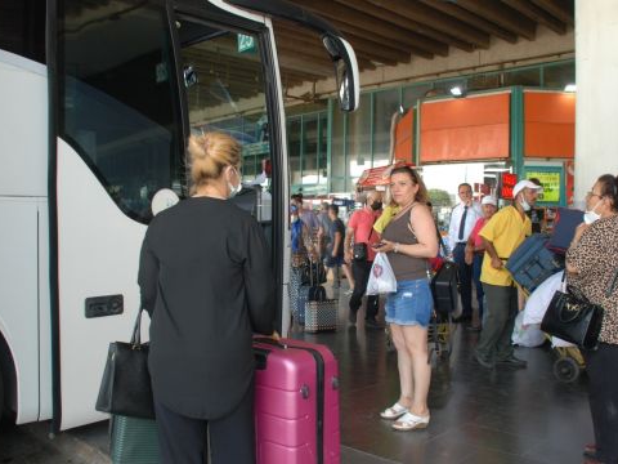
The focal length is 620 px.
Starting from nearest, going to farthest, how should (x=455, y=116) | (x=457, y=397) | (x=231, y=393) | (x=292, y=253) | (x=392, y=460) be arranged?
(x=231, y=393) < (x=392, y=460) < (x=457, y=397) < (x=292, y=253) < (x=455, y=116)

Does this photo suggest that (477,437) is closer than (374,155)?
Yes

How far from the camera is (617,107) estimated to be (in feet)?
22.6

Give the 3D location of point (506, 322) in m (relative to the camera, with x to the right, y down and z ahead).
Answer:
(2.03, 0.93, 6.40)

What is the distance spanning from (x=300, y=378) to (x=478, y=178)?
47.2 feet

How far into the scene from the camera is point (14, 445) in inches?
164

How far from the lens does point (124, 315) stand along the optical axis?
12.4ft

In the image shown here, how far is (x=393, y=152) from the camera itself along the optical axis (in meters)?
19.6

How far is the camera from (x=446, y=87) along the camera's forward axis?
62.5 feet

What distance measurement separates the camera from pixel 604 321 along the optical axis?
3.53 meters

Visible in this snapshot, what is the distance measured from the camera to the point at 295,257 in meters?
9.34

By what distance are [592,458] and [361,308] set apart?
698 cm

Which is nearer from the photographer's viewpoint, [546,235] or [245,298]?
[245,298]

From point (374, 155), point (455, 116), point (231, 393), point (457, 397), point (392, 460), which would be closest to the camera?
point (231, 393)

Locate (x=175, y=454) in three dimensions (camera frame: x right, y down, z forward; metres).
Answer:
(-0.53, 0.89, 2.46)

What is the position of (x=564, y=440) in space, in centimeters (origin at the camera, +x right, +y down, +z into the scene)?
(180, 146, 440)

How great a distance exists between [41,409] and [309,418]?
1.77 meters

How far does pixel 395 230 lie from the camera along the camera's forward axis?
4531 millimetres

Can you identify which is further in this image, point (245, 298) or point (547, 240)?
point (547, 240)

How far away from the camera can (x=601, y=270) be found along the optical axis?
3554 millimetres

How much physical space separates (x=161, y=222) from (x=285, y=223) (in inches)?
88.9

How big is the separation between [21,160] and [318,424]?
217 centimetres

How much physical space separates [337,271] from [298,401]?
1121 cm
